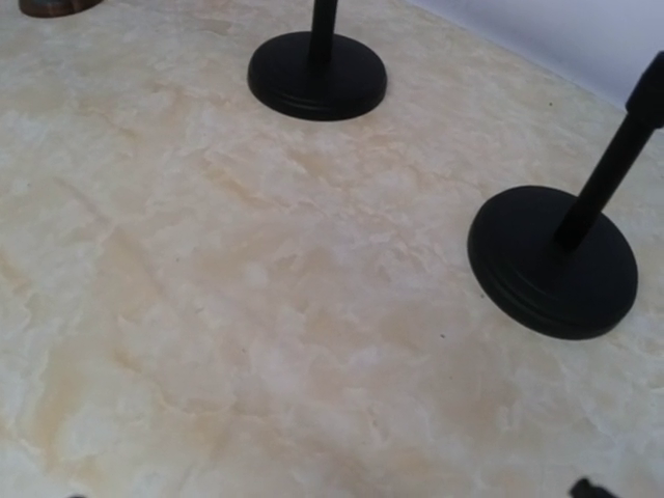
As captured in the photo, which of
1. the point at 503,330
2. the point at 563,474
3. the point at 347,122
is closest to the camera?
the point at 563,474

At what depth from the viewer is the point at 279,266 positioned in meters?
0.300

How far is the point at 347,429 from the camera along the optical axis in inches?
9.59

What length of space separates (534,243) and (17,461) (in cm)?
30.2

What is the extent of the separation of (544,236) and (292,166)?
0.169 metres

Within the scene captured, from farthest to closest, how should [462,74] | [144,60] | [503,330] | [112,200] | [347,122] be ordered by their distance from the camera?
[462,74] > [144,60] > [347,122] > [112,200] > [503,330]

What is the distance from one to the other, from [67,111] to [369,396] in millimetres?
304

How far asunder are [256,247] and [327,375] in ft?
0.292

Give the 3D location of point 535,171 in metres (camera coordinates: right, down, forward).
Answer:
(0.156, -0.058, 0.377)

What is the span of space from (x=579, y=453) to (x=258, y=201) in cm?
23.4

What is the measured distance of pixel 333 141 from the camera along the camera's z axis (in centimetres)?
37.3

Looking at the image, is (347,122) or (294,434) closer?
(294,434)

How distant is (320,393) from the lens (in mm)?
254

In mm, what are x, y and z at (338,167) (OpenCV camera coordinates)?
(8, -56, 357)

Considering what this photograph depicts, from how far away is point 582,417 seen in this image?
257 millimetres

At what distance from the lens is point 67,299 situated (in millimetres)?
271

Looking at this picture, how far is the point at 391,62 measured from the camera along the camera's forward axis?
45.0cm

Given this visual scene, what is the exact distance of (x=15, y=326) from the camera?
257 mm

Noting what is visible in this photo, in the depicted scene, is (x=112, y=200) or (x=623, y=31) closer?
(x=112, y=200)

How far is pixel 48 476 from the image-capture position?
0.212 meters

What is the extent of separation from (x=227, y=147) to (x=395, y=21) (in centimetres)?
25.4

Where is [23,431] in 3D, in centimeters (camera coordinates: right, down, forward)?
(-14.4, 8.6, 22.3)

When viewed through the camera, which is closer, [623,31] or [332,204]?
[332,204]
